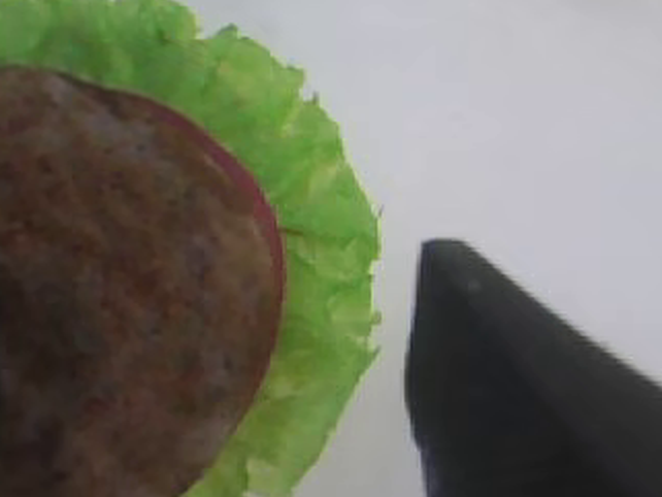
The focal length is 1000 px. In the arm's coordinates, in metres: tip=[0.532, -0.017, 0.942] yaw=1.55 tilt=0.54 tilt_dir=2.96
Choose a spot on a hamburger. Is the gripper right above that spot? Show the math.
Hamburger: at (201, 425)
Going straight down, the gripper lands at: (159, 289)
Gap right in the image ≈ 0.006 m
Gap up in the image ≈ -0.024 m
Image right, in the arm's axes = (cos(yaw), sin(yaw)) = (cos(1.55), sin(1.55)) = (0.021, 1.000)
Image up, in the arm's axes = (-sin(yaw), cos(yaw)) = (-1.000, 0.021)
Move = gap right × image right + gap up × image up = 0.006 × (0.021, 1.000) + (-0.024) × (-1.000, 0.021) = (0.024, 0.005) m
Target = tip + move = (0.532, -0.017) + (0.024, 0.005) = (0.556, -0.012) m
Distance to move = √(0.024² + 0.005²) = 0.025 m
Lined up (within 0.02 m)? 0.025 ≥ 0.02, so no
